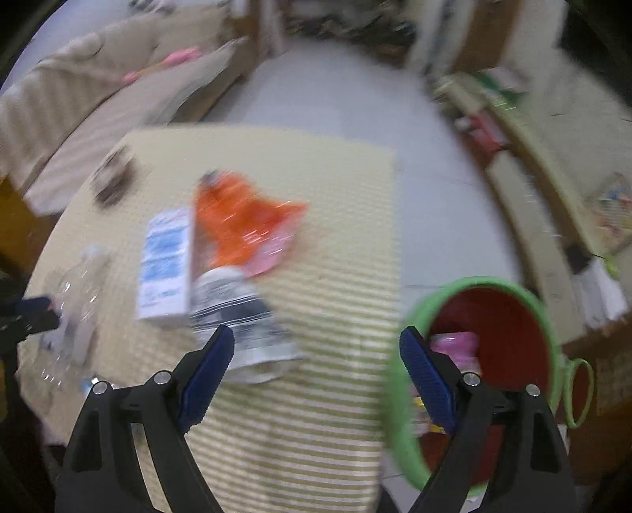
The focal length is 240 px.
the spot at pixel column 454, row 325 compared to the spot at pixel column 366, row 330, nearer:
spot at pixel column 366, row 330
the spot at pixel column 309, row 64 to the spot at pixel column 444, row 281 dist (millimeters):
2283
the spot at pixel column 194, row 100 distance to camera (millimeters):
753
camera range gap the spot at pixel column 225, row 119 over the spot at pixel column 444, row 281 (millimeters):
354
